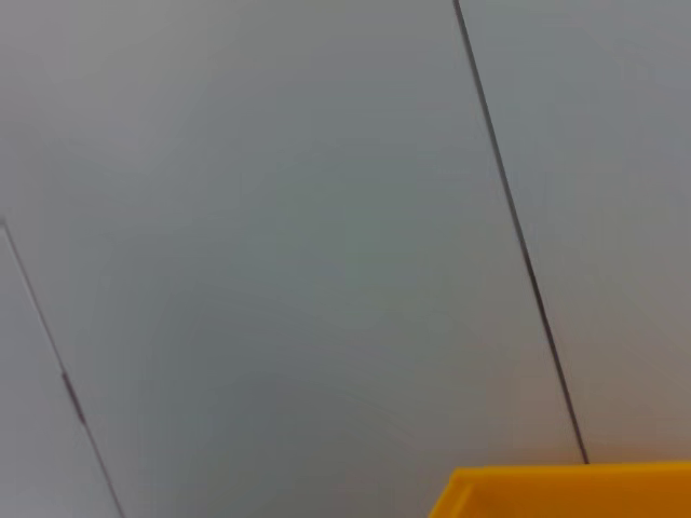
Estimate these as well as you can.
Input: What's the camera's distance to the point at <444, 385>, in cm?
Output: From the viewpoint of this photo, the point at <444, 385> is 38.5 cm away.
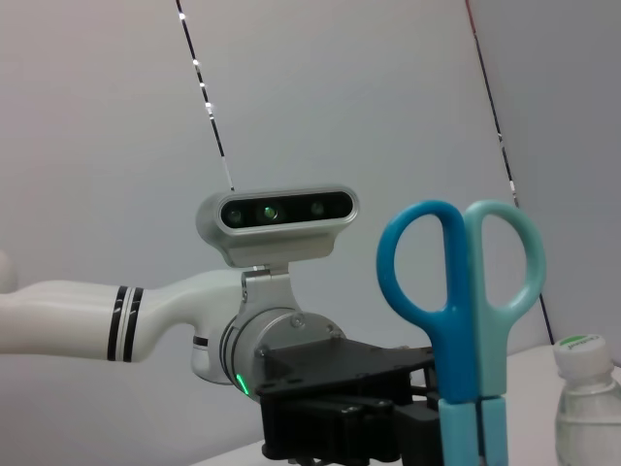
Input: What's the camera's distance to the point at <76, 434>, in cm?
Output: From the viewpoint of this photo, the point at <76, 434> is 80.4 cm away.
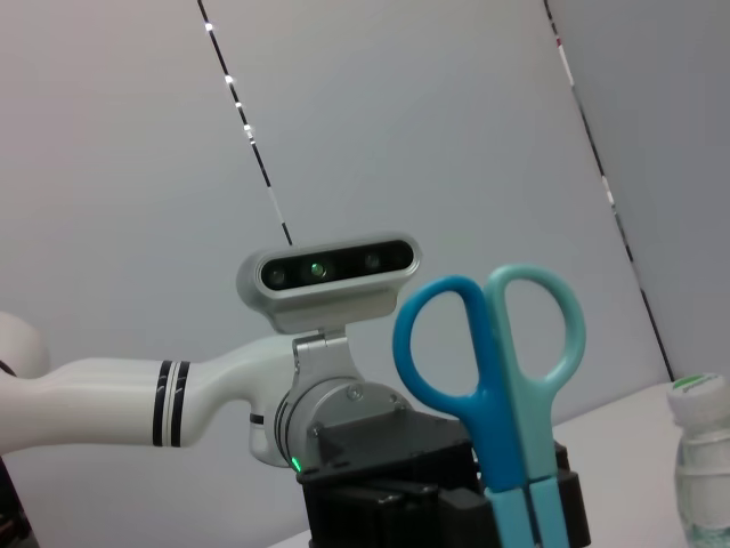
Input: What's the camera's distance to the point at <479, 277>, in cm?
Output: From the viewpoint of this photo, the point at <479, 277> is 87.4 cm away.
